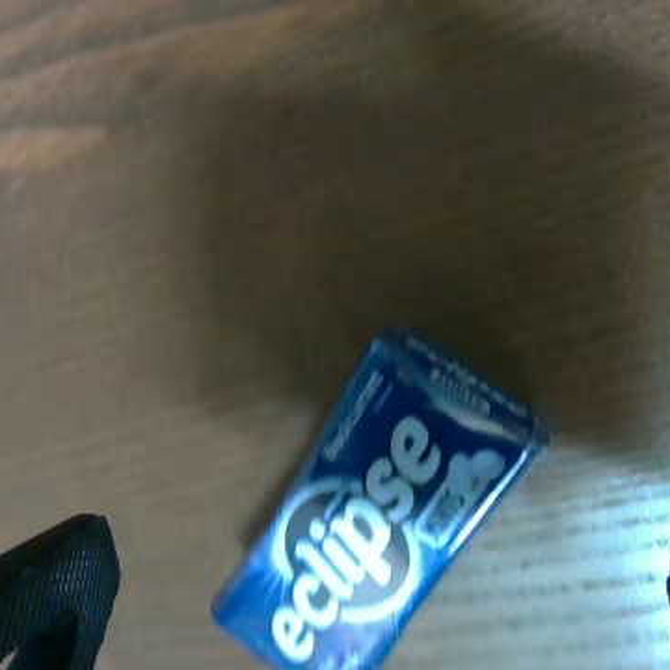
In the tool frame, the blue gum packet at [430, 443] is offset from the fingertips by 0.9 centimeters to the right, 0.5 centimeters up and 2.1 centimeters forward.
